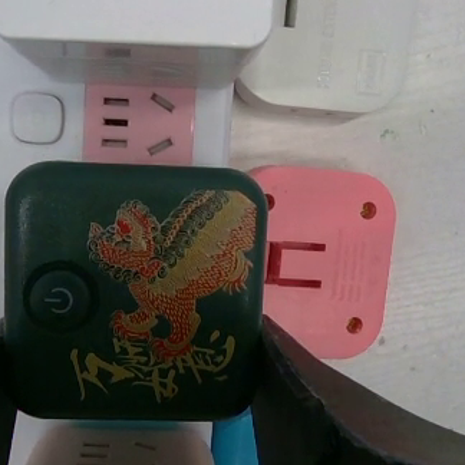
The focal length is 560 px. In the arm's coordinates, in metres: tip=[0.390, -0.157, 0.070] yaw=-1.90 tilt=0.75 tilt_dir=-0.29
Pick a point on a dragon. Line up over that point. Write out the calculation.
Dragon: at (184, 259)
Where the gripper would land: (139, 323)
Error right in the image ≈ 0.012 m
Error up in the image ≈ 0.021 m
Image right, in the arm's axes = (cos(yaw), sin(yaw)) = (cos(-1.90), sin(-1.90)) = (-0.323, -0.946)
Image up, in the arm's axes = (-sin(yaw), cos(yaw)) = (0.946, -0.323)
Move = error right * image right + error up * image up = 0.012 * (-0.323, -0.946) + 0.021 * (0.946, -0.323) = (0.016, -0.018) m
Target = tip + move = (0.390, -0.157) + (0.016, -0.018) = (0.406, -0.175) m
Distance to move = sqrt(0.016^2 + (-0.018)^2) = 0.024 m
Lined up before moving (within 0.02 m)? 0.024 >= 0.02, so no
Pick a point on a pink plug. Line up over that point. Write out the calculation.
Pink plug: at (330, 218)
Where the gripper would land: (139, 323)
Error right in the image ≈ 0.060 m
Error up in the image ≈ 0.025 m
Image right, in the arm's axes = (cos(yaw), sin(yaw)) = (cos(-1.90), sin(-1.90)) = (-0.323, -0.946)
Image up, in the arm's axes = (-sin(yaw), cos(yaw)) = (0.946, -0.323)
Move = error right * image right + error up * image up = 0.060 * (-0.323, -0.946) + 0.025 * (0.946, -0.323) = (0.004, -0.065) m
Target = tip + move = (0.390, -0.157) + (0.004, -0.065) = (0.394, -0.222) m
Distance to move = sqrt(0.004^2 + (-0.065)^2) = 0.065 m
Lined up before moving (within 0.02 m)? 0.065 >= 0.02, so no
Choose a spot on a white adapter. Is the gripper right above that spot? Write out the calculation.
White adapter: at (335, 55)
Where the gripper would land: (139, 323)
Error right in the image ≈ 0.062 m
Error up in the image ≈ 0.079 m
Image right, in the arm's axes = (cos(yaw), sin(yaw)) = (cos(-1.90), sin(-1.90)) = (-0.323, -0.946)
Image up, in the arm's axes = (-sin(yaw), cos(yaw)) = (0.946, -0.323)
Move = error right * image right + error up * image up = 0.062 * (-0.323, -0.946) + 0.079 * (0.946, -0.323) = (0.055, -0.084) m
Target = tip + move = (0.390, -0.157) + (0.055, -0.084) = (0.445, -0.241) m
Distance to move = sqrt(0.055^2 + (-0.084)^2) = 0.100 m
Lined up (within 0.02 m)? 0.100 >= 0.02, so no
